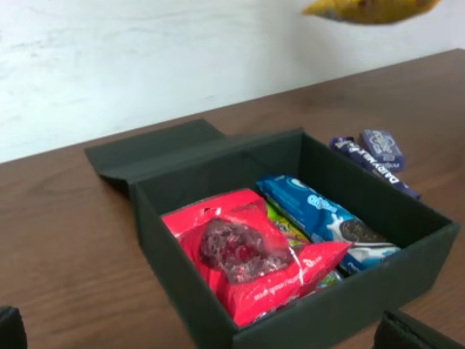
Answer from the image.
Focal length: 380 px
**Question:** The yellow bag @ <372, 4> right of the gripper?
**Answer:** yes

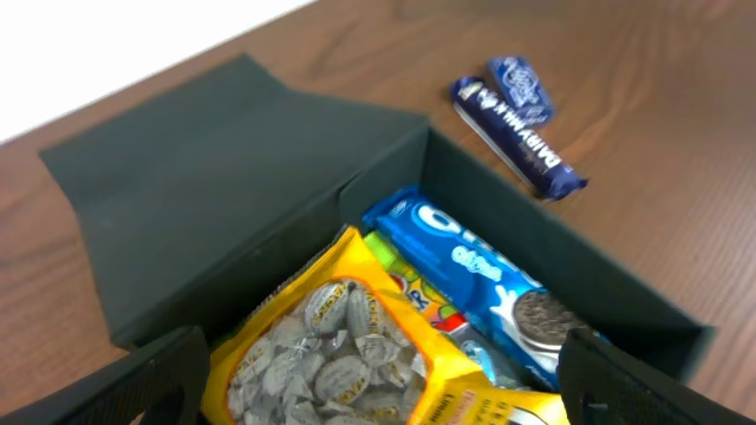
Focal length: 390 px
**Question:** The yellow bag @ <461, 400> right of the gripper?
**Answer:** yes

